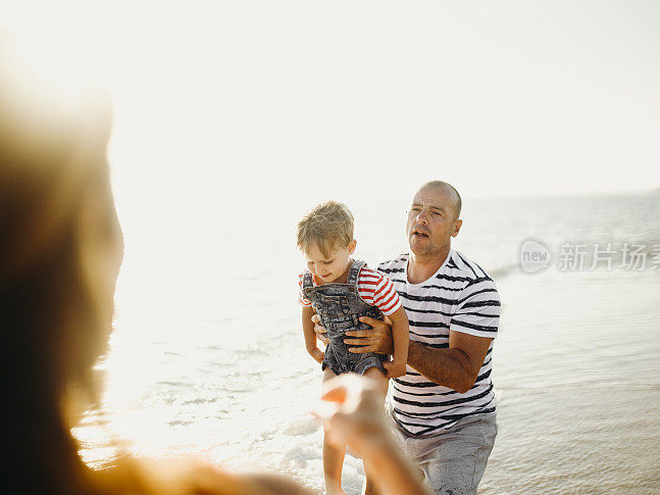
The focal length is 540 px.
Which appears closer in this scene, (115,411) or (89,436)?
(89,436)

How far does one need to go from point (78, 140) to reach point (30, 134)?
0.06 metres

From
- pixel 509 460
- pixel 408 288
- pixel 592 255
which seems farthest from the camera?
pixel 592 255

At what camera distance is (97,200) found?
2.84ft

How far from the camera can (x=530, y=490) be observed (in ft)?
15.2

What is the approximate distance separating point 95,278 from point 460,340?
334cm

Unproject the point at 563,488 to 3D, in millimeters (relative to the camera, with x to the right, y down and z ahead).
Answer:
(2009, 2069, 4609)

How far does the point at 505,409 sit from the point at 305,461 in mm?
2544

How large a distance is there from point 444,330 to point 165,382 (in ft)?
19.0

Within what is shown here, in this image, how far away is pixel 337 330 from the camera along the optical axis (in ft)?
13.0

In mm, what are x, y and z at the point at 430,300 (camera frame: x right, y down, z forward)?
(771, 405, 4126)

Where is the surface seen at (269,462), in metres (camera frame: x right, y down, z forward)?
(-0.63, 2.26, 5.68)

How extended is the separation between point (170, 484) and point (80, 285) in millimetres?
328

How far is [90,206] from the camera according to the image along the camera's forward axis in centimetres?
84

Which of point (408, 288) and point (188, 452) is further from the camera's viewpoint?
point (188, 452)

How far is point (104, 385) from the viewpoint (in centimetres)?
770

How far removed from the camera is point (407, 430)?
407cm

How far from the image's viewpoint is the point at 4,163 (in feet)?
2.35

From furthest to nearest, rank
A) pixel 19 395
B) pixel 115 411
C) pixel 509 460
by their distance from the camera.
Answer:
pixel 115 411, pixel 509 460, pixel 19 395

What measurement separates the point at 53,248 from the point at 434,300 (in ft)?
11.7

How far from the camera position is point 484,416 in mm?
3917

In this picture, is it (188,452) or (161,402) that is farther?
(161,402)

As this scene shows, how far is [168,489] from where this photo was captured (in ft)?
2.64
